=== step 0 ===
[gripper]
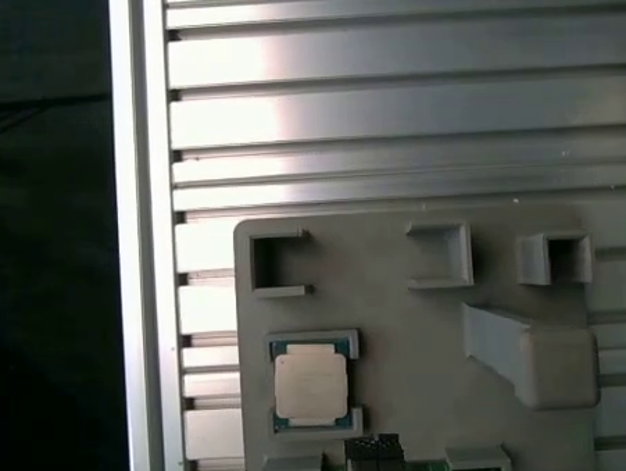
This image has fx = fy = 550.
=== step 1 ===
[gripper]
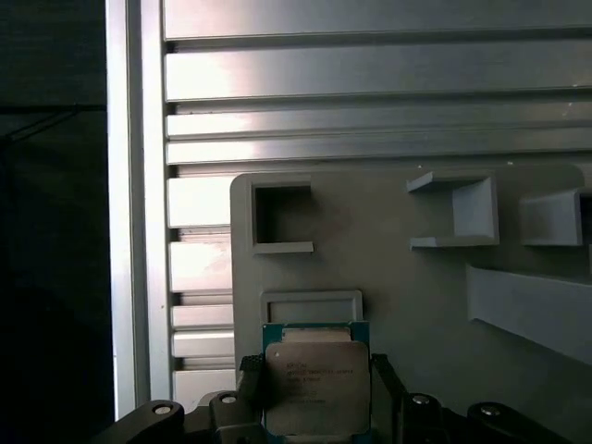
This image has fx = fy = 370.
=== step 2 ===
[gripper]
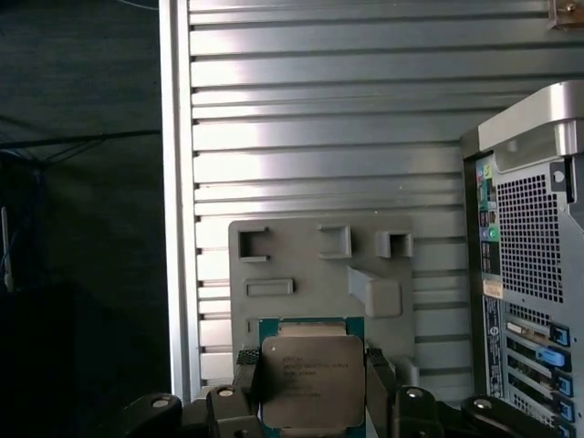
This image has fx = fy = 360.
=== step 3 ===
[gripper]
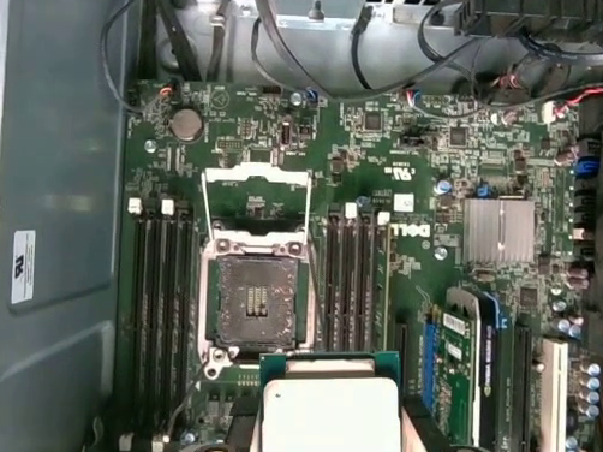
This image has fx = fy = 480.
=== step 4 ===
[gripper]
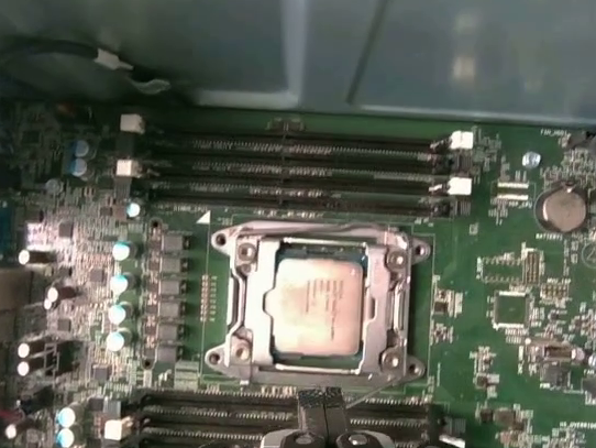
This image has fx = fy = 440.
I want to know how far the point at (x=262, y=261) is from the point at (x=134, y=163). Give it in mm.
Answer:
71 millimeters
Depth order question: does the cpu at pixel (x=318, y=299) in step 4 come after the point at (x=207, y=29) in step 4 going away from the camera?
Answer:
yep
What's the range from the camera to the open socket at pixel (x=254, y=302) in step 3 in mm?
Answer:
311 millimeters
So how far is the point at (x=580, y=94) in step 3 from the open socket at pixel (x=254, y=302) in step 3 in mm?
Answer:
245 millimeters
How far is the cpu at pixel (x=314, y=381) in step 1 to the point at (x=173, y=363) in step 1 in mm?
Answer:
117 millimeters
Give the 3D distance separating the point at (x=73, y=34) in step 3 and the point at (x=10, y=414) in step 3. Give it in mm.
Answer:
179 millimeters
